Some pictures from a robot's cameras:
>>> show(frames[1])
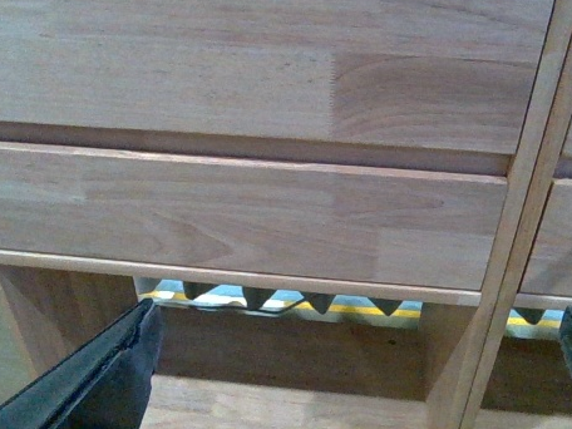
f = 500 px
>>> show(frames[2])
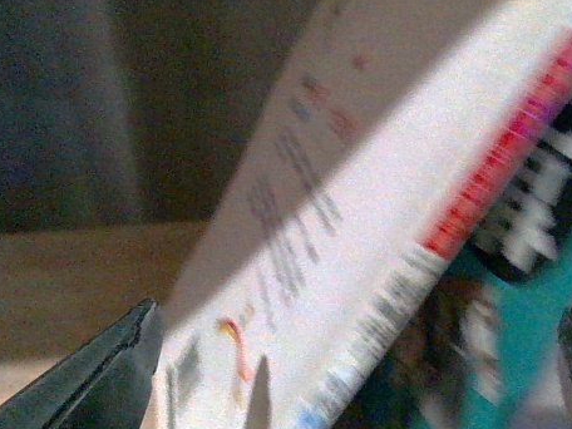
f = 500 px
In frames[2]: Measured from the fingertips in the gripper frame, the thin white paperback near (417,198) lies 1 cm to the right, 2 cm up and 1 cm forward.
